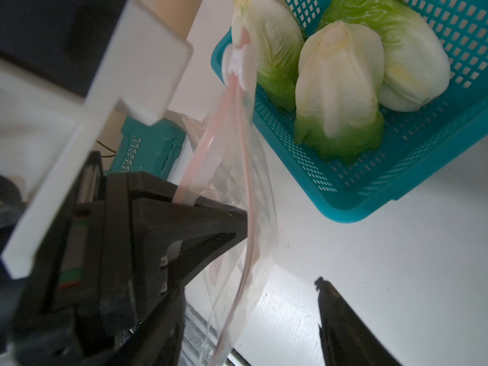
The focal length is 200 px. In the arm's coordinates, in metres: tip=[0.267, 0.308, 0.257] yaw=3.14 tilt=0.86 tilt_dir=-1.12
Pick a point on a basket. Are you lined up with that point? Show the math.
Basket: at (486, 31)
Where the gripper would land if it went straight down: (323, 260)
Offset right in the picture ≈ 0.200 m
Offset up in the picture ≈ 0.229 m
Picture right, in the arm's axes = (cos(yaw), sin(yaw)) = (cos(3.14), sin(3.14)) = (-1.000, 0.002)
Picture up, in the arm's axes = (-sin(yaw), cos(yaw)) = (-0.002, -1.000)
Move = offset right × picture right + offset up × picture up = 0.200 × (-1.000, 0.002) + 0.229 × (-0.002, -1.000) = (-0.200, -0.229) m
Goal = tip + move = (0.267, 0.308) + (-0.200, -0.229) = (0.067, 0.079) m
Distance to move = √((-0.200)² + (-0.229)²) = 0.304 m
Lined up (within 0.02 m)? 0.304 ≥ 0.02, so no
